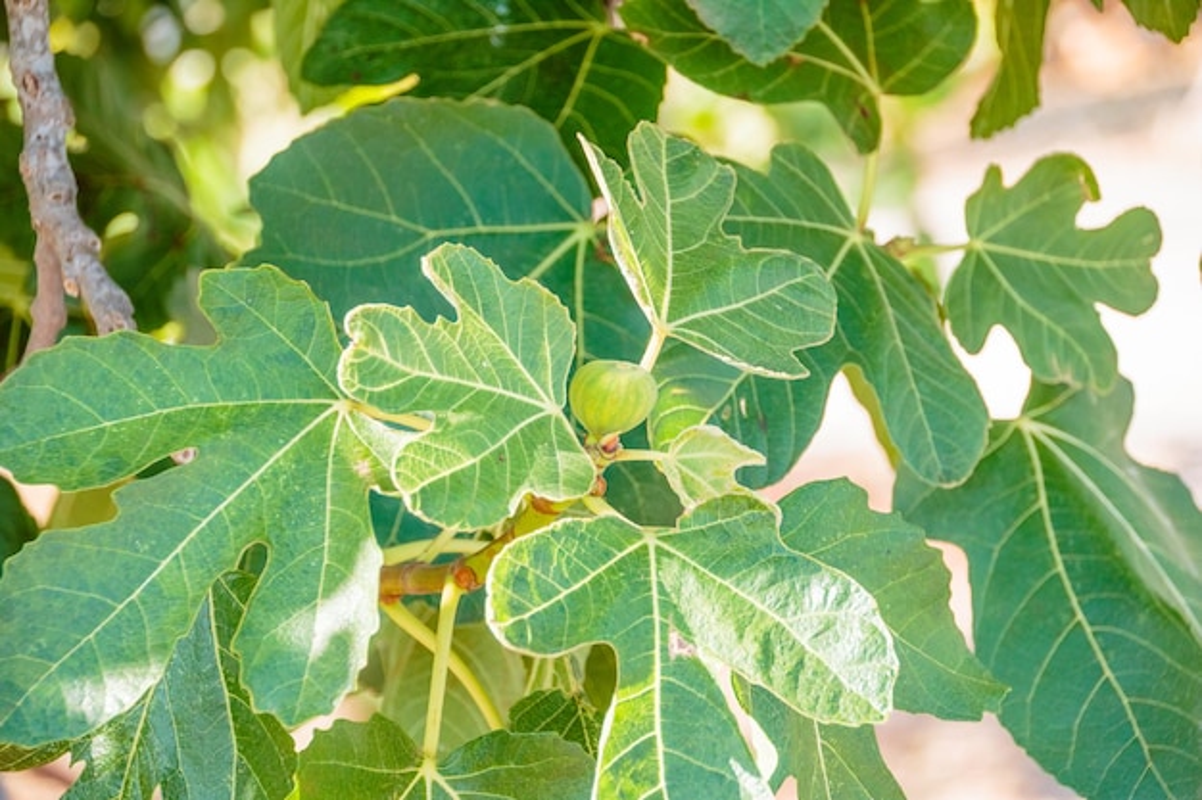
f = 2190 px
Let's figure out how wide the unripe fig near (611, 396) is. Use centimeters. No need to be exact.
2 centimeters
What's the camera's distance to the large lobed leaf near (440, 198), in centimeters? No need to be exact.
73 centimeters
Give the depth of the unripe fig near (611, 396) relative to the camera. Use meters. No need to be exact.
0.58 meters
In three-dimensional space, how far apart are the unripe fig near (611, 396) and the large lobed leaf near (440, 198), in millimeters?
169 millimeters
